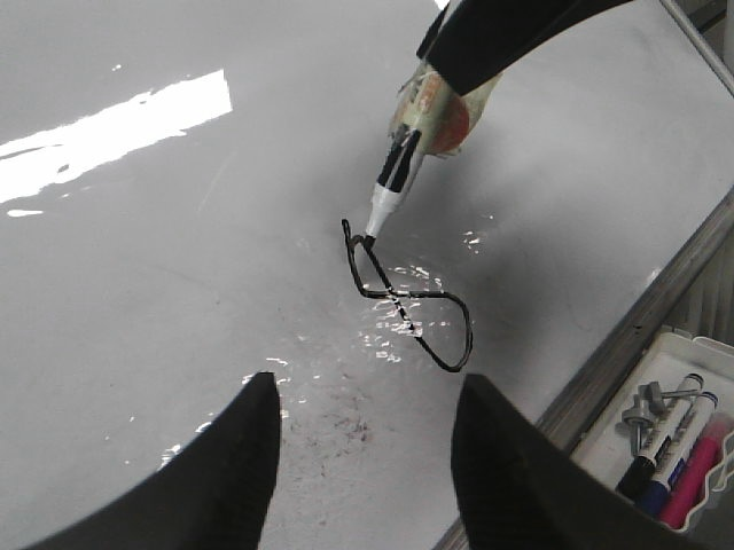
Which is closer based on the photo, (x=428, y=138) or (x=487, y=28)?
(x=487, y=28)

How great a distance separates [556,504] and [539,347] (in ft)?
0.809

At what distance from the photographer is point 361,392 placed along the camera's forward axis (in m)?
0.248

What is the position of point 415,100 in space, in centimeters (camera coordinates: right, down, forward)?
(2.0, -6.2, 23.1)

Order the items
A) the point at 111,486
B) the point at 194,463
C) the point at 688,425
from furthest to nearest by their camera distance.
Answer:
the point at 688,425, the point at 111,486, the point at 194,463

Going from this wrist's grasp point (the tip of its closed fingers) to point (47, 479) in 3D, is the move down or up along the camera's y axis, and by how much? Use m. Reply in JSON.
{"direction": "down", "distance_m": 0.041}

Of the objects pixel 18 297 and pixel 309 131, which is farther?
pixel 309 131

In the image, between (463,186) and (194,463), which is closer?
(194,463)

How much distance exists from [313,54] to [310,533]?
232mm

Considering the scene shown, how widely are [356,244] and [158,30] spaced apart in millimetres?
135

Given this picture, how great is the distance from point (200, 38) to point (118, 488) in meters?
0.200

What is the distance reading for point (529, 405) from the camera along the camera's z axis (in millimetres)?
288

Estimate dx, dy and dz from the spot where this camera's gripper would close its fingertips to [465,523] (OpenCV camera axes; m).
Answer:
(0.017, 0.014, -0.017)

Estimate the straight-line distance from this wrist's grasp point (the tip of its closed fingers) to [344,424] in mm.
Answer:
129

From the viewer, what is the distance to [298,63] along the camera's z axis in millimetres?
299

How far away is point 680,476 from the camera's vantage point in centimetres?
43.2

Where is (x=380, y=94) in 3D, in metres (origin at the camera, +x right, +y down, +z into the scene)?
(0.007, -0.089, 0.320)

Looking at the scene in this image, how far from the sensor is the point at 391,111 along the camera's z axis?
1.050 ft

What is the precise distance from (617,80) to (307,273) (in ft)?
1.079

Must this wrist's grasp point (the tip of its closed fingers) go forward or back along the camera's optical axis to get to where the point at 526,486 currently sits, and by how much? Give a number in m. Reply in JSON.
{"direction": "back", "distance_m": 0.042}

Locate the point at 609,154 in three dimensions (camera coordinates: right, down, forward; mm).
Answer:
(174, -71, 409)

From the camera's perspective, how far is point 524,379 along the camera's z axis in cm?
29.3

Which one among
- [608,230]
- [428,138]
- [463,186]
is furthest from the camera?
[608,230]

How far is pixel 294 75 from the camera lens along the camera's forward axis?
0.295 metres

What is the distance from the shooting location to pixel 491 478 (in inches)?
3.32

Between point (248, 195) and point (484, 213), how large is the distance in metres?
0.140

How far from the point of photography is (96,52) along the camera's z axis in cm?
24.7
